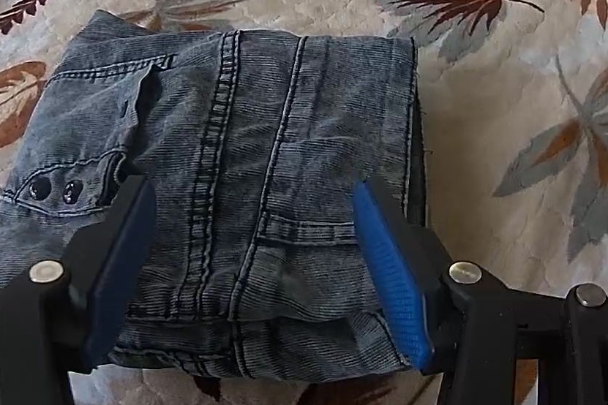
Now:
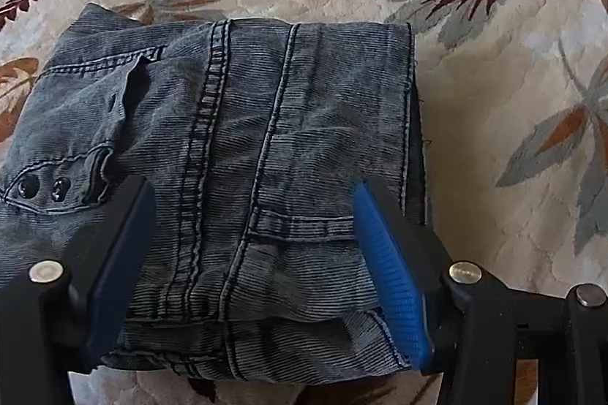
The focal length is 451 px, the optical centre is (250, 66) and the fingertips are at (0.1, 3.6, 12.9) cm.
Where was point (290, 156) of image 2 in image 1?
[298, 164]
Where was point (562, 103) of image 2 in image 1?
[558, 117]
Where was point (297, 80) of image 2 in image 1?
[304, 91]
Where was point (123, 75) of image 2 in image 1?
[135, 82]
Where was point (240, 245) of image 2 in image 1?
[249, 248]
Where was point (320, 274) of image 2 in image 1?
[327, 276]
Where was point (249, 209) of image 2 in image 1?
[258, 214]
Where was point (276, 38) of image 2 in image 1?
[284, 50]
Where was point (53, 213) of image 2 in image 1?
[64, 215]
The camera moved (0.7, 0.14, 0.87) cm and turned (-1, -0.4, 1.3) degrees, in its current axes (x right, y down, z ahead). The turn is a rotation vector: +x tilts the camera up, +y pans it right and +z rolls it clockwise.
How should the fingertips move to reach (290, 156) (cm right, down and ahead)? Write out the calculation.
In image 1: (298, 164)
Lens distortion: small
Corrected for the turn = (298, 164) rotated by (1, 0.4, -1.3) degrees = (303, 155)
Shift in x = 303 − 290 = 13 px
Pixels from centre = 303 − 250 = 53 px
Depth = (focal length × move right − pixels from centre × move ahead) / shift = (451 × 0.7 − 53 × 0.87) / 13 = (315.7 − 46.11) / 13 = 269.59 / 13 = 20.7 cm
Right of the camera = (x − centre x) × depth / focal length = (290 − 250) × 20.7 / 451 = 1.8 cm
Down from the camera = (y − centre y) × depth / focal length = (156 − 66) × 20.7 / 451 = 4.1 cm
Offset = (right, down, depth) − fingertips = (1.8, 4.1, 20.7) − (0.1, 3.6, 12.9) = (1.7, 0.5, 7.8) cm
Between the fingers? no
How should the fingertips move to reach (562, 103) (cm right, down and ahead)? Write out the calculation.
In image 1: (558, 117)
Lens distortion: too large to triangulate
Estimated depth ≈ 23.2 cm
Right of the camera ≈ 19.5 cm
Down from the camera ≈ 2.3 cm
Offset = (right, down, depth) − fingertips = (19.5, 2.3, 23.2) − (0.1, 3.6, 12.9) = (19.4, -1.3, 10.3) cm
Between the fingers? no
